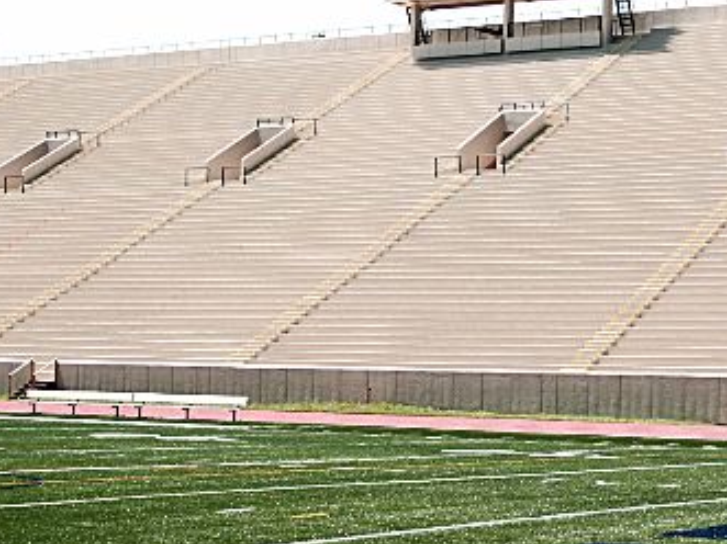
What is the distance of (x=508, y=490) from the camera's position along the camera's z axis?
14.5 m

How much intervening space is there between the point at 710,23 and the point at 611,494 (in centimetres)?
3408

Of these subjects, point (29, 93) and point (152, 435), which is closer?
point (152, 435)

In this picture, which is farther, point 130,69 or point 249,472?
point 130,69

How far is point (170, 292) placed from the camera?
36.3 metres

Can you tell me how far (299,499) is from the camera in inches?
535

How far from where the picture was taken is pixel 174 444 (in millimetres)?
20478

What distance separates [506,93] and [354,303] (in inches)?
510

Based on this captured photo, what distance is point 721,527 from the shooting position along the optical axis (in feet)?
37.5

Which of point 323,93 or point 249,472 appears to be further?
point 323,93

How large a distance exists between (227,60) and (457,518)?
42601mm

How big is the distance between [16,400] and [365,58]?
2293cm

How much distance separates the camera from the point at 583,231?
115 feet

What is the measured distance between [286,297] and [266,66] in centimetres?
1860

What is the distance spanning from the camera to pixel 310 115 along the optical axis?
46.5 m

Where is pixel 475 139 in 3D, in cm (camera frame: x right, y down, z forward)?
(267, -317, 4071)

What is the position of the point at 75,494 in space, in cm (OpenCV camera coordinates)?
(-227, 177, 1372)

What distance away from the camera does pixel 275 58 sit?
5255cm

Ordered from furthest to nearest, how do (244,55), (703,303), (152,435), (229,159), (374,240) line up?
(244,55) > (229,159) > (374,240) > (703,303) > (152,435)

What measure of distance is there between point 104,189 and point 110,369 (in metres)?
13.8

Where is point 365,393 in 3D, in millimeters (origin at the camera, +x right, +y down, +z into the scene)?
(41, 2085, 29232)

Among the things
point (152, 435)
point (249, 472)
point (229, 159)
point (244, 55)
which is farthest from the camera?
point (244, 55)

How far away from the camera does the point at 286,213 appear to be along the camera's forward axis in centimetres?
3960
